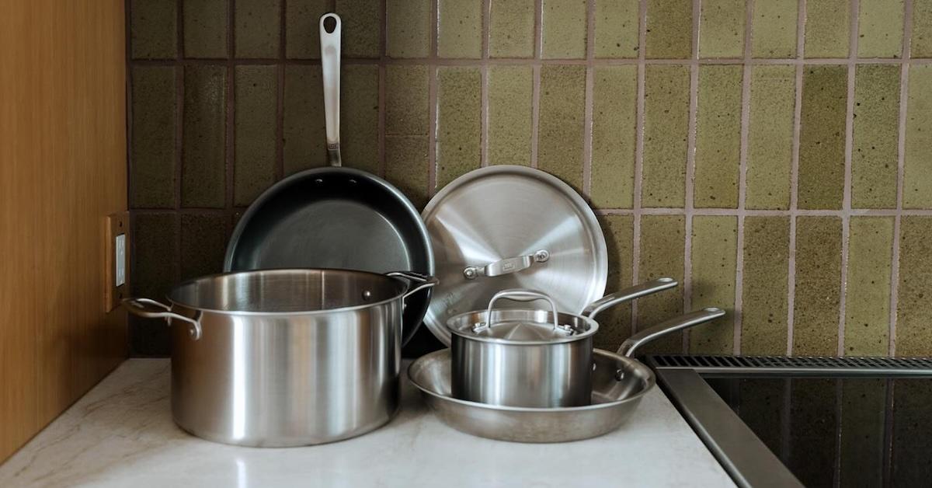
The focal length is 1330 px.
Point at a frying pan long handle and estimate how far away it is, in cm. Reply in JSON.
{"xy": [332, 82], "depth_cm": 171.9}
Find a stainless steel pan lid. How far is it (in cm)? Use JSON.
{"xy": [511, 242], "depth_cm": 177.5}
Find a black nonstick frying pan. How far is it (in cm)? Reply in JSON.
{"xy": [335, 212], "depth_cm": 176.8}
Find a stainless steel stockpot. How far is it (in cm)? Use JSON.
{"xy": [286, 353], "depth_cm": 142.0}
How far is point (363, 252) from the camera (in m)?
1.762
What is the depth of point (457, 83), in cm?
175.6
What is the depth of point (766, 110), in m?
1.759
